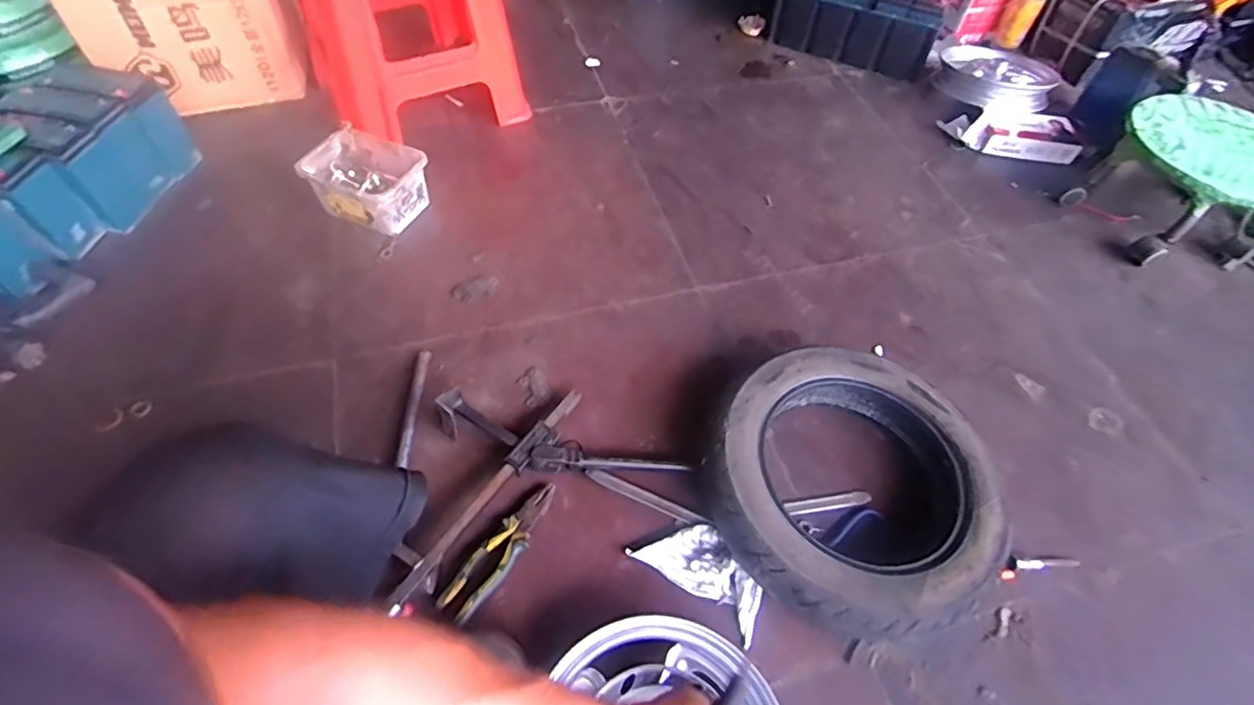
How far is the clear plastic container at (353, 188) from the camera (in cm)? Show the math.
Edges: (300, 158), (428, 206)
True span ≈ 24.2 cm
Span in the image = √((428 - 300)² + (206 - 158)²) = 137 px
Focal length ≈ 600 px
Depth = focal length · true span / span in the image = 600 · 24.2 / 137 = 106.0 cm
